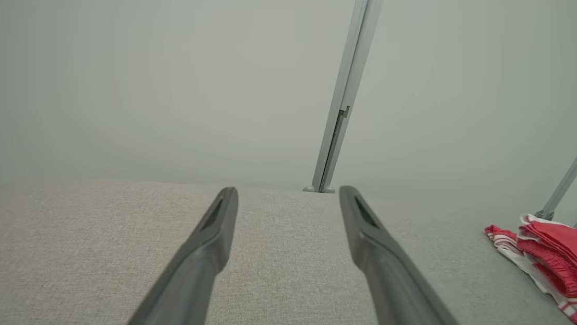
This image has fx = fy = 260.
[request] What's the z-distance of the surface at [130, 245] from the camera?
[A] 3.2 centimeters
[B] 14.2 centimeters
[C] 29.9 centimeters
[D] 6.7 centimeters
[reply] [C]
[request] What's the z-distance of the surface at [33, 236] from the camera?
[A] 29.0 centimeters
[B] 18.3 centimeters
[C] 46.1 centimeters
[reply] [A]
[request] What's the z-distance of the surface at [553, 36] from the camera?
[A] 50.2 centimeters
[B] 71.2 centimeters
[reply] [B]
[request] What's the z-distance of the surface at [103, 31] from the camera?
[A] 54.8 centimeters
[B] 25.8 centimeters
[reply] [A]
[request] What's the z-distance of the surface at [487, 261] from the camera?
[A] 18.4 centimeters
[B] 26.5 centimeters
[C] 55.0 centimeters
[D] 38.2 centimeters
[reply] [D]
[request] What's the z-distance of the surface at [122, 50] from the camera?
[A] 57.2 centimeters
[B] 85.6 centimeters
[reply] [A]
